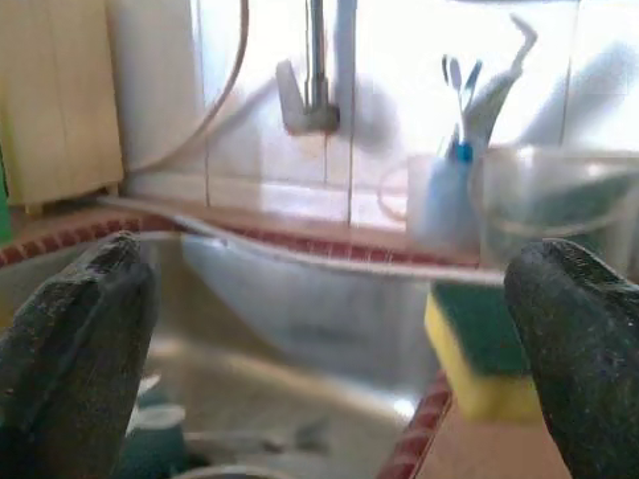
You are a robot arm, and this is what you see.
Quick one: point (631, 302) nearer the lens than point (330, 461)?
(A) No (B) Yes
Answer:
B
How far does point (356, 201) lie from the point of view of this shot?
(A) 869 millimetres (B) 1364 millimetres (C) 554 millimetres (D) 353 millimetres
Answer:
C
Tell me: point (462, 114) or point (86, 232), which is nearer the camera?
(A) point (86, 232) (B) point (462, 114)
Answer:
B
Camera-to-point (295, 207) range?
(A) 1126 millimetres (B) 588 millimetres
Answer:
B
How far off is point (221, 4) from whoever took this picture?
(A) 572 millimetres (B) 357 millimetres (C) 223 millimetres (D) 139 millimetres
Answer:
A
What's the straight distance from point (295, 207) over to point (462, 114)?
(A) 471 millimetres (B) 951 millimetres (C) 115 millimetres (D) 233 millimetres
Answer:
D
